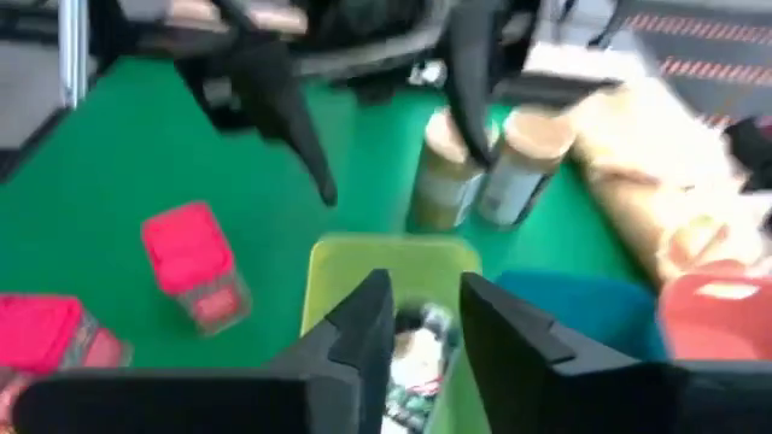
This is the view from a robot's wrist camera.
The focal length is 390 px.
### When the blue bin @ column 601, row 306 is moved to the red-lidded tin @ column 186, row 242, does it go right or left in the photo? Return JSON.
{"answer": "left"}

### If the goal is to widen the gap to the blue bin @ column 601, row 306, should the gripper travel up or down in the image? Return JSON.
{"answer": "up"}

